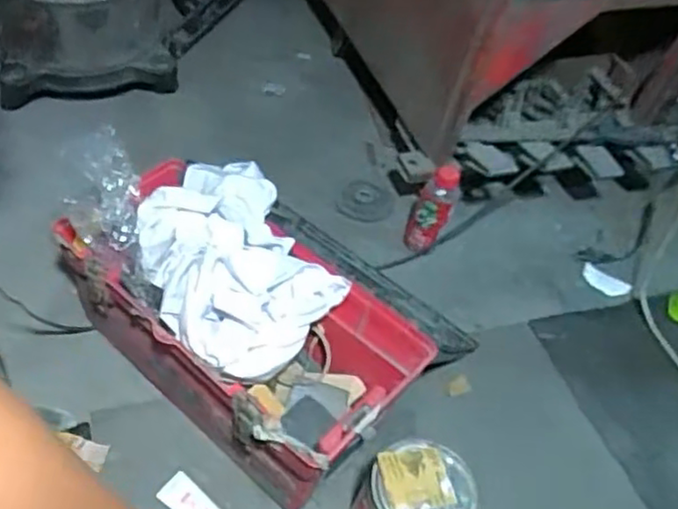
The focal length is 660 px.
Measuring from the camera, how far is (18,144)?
111.8 cm

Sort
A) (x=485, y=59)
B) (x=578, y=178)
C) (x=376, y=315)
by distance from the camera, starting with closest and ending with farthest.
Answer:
(x=376, y=315) < (x=485, y=59) < (x=578, y=178)

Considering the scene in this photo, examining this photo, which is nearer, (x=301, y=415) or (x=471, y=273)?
(x=301, y=415)

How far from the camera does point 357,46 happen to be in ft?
3.841

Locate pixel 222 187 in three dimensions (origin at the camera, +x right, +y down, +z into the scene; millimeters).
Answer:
(-143, -81, 791)

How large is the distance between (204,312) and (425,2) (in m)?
0.576

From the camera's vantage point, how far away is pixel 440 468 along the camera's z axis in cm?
66.7

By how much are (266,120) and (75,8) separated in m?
0.420

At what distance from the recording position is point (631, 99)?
1126mm

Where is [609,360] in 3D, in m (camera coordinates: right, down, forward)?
(0.360, 0.146, 0.971)

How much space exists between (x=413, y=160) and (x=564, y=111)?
0.258 metres

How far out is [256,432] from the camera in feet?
2.028

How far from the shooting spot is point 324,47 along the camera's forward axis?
138.2 centimetres

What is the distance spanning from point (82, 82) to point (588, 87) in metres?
0.846

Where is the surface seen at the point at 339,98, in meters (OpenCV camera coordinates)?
(-0.006, -0.311, 1.343)

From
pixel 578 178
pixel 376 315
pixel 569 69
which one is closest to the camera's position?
pixel 376 315

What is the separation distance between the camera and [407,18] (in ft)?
3.510

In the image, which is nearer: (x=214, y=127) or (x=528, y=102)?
(x=528, y=102)

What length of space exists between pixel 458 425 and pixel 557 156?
0.434 meters

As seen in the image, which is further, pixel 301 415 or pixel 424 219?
pixel 424 219

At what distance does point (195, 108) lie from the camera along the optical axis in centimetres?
128.1

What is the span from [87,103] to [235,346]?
67.2cm

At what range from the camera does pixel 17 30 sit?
3.578 ft
